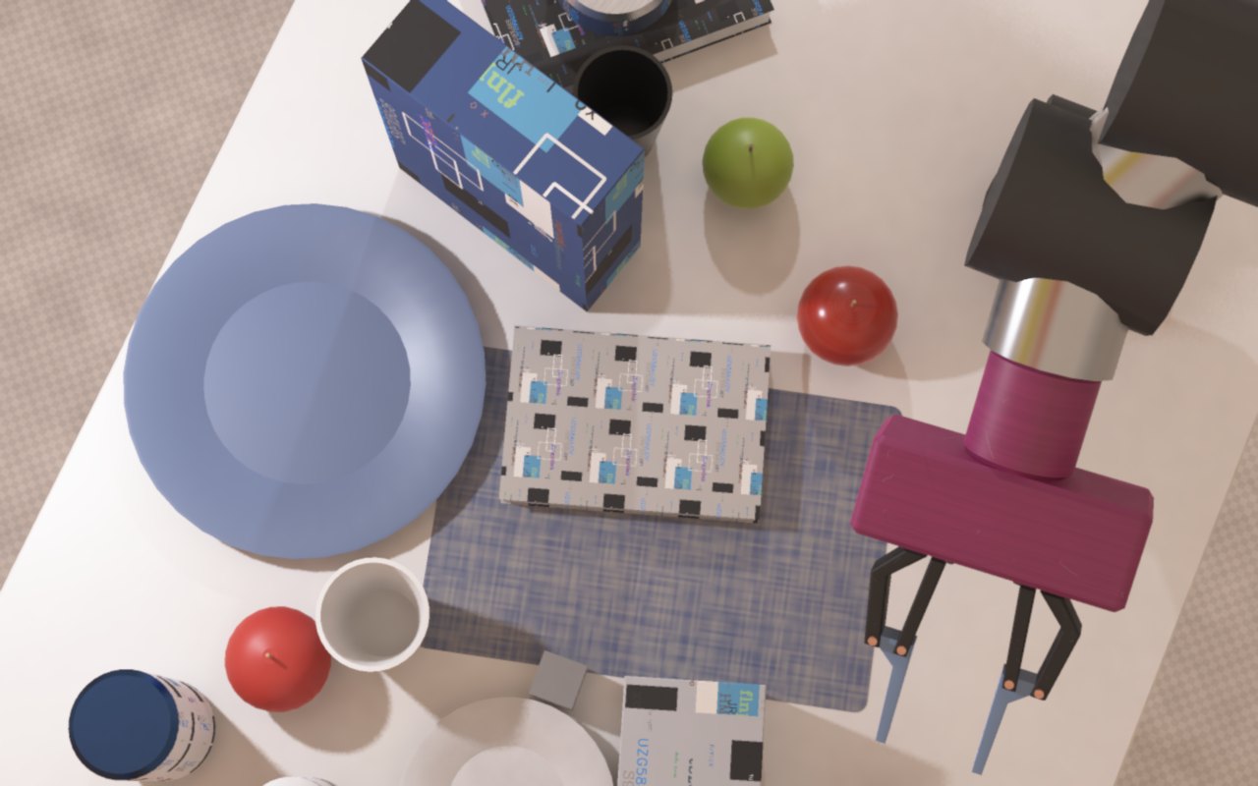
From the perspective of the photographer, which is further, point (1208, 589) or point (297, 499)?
point (1208, 589)

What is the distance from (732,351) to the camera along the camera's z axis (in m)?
1.366

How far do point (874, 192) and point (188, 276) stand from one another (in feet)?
1.544

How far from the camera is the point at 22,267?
236.7 cm

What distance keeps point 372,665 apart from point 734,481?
0.265 meters

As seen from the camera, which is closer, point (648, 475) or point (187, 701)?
point (187, 701)

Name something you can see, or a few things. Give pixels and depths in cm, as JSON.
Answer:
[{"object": "block", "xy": [558, 680], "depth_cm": 131.5}, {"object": "can", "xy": [141, 726], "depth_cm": 121.7}]

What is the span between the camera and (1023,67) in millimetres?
1427

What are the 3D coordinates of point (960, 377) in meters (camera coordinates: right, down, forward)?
(0.224, -0.010, 1.385)

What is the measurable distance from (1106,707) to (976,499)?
0.425 m

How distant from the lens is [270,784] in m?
1.242

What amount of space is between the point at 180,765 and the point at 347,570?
0.520 feet

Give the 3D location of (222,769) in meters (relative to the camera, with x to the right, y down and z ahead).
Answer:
(-0.265, 0.245, 1.332)

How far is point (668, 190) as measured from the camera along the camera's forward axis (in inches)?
55.45

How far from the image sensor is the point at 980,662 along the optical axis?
1349 millimetres

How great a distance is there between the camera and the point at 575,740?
52.09 inches

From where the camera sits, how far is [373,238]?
138.5cm
